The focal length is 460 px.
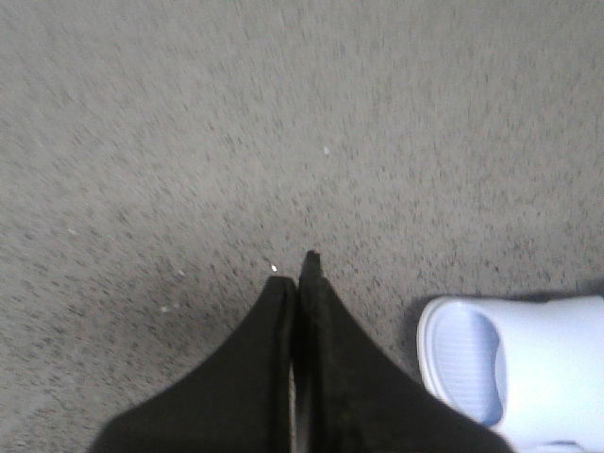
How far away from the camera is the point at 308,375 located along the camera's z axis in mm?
94

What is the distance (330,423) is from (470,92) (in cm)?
41.6

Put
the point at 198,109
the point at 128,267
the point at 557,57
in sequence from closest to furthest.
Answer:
the point at 128,267
the point at 198,109
the point at 557,57

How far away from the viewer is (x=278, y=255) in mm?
341

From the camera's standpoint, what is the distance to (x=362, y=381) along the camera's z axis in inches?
2.78

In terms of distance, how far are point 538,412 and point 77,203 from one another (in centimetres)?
33.4

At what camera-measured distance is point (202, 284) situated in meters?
0.324

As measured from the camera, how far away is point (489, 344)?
12.36 inches

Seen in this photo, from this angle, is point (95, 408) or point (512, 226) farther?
point (512, 226)

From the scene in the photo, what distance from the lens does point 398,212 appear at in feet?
1.216

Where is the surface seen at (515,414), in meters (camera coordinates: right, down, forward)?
(0.132, 0.130, 0.289)

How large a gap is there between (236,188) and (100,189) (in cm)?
9.7

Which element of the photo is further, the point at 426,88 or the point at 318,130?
the point at 426,88

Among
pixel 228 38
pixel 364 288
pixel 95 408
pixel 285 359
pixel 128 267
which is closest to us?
pixel 285 359

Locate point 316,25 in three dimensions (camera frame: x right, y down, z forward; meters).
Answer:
(0.013, -0.165, 0.424)

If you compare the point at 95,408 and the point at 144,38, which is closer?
the point at 95,408

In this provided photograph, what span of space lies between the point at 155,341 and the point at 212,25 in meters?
0.265

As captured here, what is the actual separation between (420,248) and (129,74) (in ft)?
0.886

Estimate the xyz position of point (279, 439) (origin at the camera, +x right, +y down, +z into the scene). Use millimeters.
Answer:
(-3, 30, 60)

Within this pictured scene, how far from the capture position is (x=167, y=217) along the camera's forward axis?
0.337 meters

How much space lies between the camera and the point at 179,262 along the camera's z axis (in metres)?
0.327

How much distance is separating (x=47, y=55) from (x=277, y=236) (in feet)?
0.760

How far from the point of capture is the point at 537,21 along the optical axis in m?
0.475
